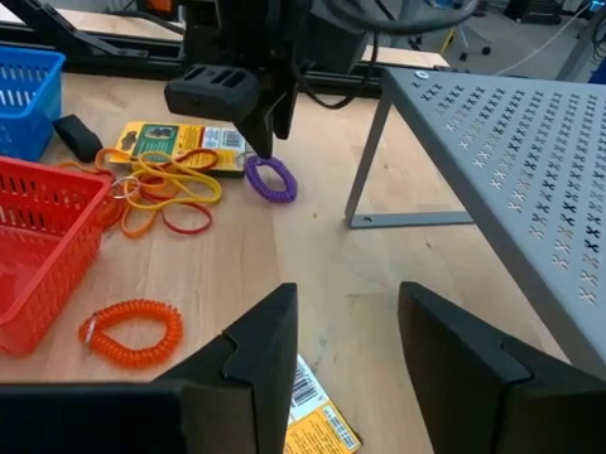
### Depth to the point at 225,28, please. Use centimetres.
28.3 centimetres.

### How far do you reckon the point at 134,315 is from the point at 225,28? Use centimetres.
20.3 centimetres.

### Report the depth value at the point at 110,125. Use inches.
15.9 inches.

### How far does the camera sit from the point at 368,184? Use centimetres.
40.0 centimetres.

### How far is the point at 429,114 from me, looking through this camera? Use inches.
9.0 inches.

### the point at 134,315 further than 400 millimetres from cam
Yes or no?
No.

